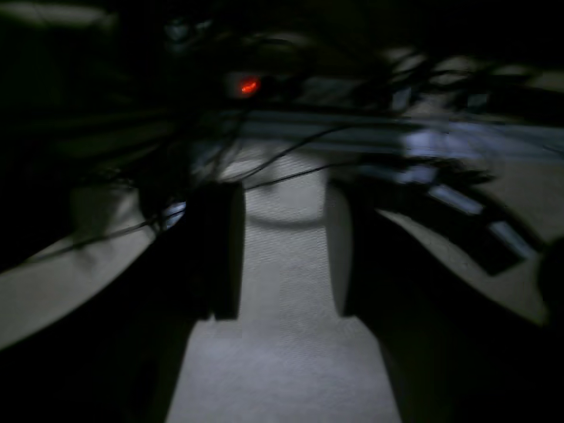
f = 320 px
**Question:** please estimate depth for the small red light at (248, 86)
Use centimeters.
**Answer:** 69 cm, roughly.

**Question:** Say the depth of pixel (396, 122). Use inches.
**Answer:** That's 26 in.

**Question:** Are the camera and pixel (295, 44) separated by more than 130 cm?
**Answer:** No.

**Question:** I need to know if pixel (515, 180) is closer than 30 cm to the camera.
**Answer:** No.

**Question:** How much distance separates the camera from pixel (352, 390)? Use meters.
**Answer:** Estimated at 0.97 m.

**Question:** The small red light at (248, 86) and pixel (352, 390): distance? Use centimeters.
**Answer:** I'd say 90 cm.

